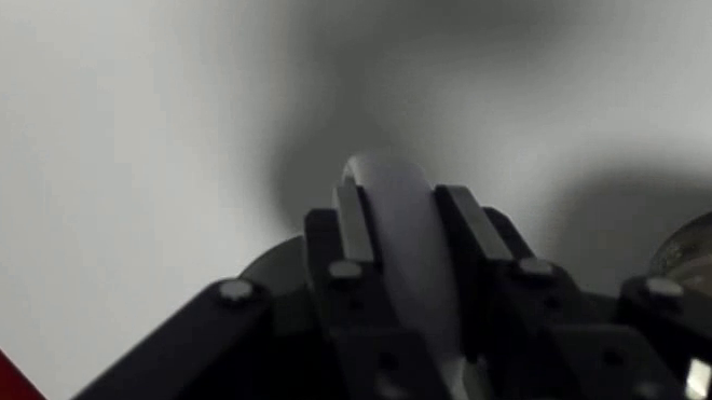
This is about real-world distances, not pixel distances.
Prompt: How far is the point at column 502, row 272 located from the point at column 607, row 66?
Response: 6.0 in

Prompt: Compute the depth of the point at column 711, row 84 in camera coordinates.
Response: Around 10.0 in.

Prompt: In this photo, does the point at column 145, row 316 lie less than 20 in from the point the shot was taken from?
Response: yes

